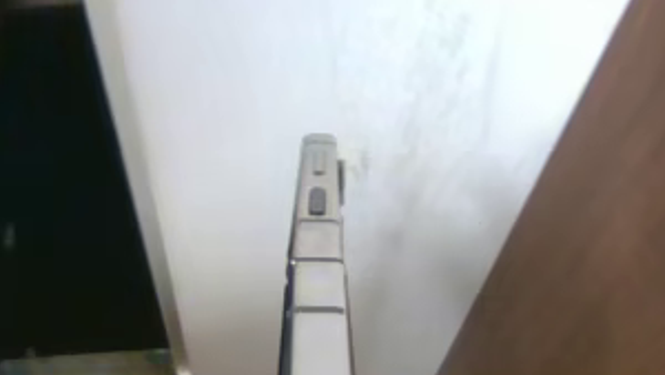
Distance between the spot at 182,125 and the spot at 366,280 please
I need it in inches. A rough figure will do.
distance from the spot at 182,125 to the spot at 366,280 is roughly 12in

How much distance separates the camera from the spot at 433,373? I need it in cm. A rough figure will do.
Looking through the camera, the spot at 433,373 is about 104cm away.

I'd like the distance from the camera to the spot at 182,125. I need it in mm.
In this image, the depth of the spot at 182,125 is roughly 595mm.

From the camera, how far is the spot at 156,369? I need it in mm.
Seen from the camera, the spot at 156,369 lies at a depth of 1016mm.

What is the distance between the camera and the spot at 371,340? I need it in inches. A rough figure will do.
The spot at 371,340 sits 37in from the camera.

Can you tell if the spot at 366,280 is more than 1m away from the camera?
No.

